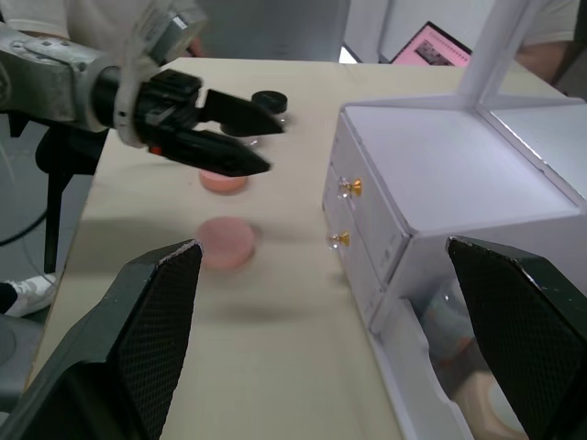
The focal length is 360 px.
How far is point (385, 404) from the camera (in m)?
0.269
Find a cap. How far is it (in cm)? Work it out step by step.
Pixel: (273, 101)
Endpoints: (255, 92), (286, 108)
Apparent size = sqrt((286 - 255)^2 + (108 - 92)^2) = 35 px
Real size ≈ 5.0 cm
Distance = focal length * real size / apparent size = 360 * 5.0 / 35 = 51.4 cm
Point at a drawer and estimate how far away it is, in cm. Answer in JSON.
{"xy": [382, 233], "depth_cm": 24.8}
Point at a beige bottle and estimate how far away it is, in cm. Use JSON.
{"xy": [478, 405], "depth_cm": 19.5}
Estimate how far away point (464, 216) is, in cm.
22.6
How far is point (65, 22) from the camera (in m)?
0.658
